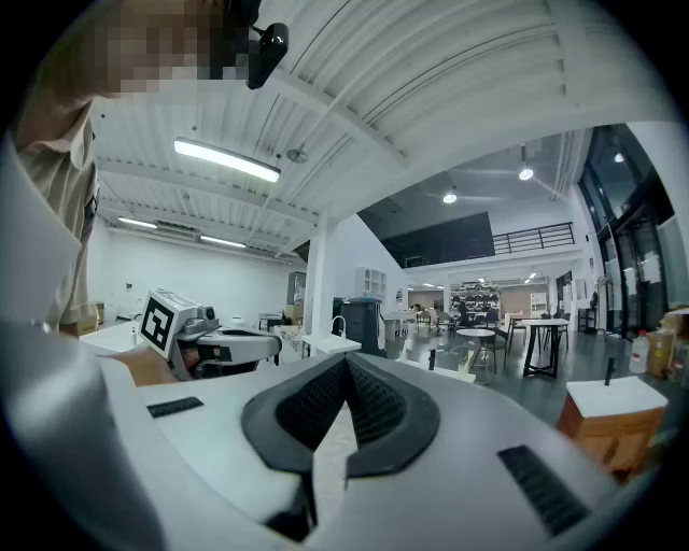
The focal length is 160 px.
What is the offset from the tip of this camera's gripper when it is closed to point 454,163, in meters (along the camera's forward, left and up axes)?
(1.150, -1.062, 1.148)

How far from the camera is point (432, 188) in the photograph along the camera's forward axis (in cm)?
639.3

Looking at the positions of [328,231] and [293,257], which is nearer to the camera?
[328,231]

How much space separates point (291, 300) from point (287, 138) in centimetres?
361.0

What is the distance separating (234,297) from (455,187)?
955.1 centimetres

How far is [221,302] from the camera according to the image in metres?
4.212

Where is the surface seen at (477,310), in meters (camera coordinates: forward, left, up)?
(5.312, -5.057, -1.463)

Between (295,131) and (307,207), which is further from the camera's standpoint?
(307,207)

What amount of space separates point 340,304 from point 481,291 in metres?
5.975

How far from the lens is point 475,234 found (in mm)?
6026

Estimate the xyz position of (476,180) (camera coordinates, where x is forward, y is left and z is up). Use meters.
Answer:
(5.060, -5.210, 3.796)

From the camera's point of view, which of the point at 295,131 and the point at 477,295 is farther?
the point at 477,295

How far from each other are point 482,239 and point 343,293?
21.155 ft

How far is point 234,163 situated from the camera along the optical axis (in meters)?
1.264

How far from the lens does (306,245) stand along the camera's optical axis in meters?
4.307

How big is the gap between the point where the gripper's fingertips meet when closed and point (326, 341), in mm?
2063

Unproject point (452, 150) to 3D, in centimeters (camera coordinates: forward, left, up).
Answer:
(113.1, -96.2, 113.9)

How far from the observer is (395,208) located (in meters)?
8.099

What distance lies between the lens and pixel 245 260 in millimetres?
4773

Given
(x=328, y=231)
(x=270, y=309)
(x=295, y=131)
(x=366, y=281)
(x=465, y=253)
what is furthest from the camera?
(x=465, y=253)

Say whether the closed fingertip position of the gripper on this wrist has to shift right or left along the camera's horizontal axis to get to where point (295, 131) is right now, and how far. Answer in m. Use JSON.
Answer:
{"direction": "left", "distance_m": 0.529}

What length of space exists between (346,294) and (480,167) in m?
6.710

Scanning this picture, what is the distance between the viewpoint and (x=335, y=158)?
5.520 ft

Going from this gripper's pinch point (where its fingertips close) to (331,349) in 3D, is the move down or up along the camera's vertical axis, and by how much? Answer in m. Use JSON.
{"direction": "down", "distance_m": 0.774}

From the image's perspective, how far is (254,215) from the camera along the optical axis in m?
3.065

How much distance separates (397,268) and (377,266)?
1.204m

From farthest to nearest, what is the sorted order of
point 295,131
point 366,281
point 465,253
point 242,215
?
point 465,253
point 366,281
point 242,215
point 295,131
